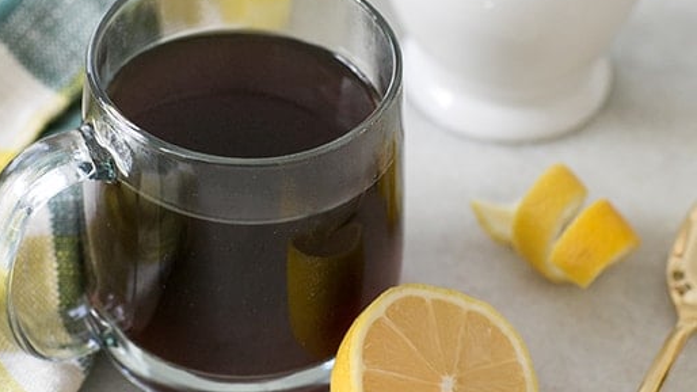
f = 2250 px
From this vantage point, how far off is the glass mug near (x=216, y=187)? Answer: Around 560 mm
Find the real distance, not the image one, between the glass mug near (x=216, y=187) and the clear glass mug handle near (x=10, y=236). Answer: Around 57 mm
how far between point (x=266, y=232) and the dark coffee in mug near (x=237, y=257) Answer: Around 10 mm
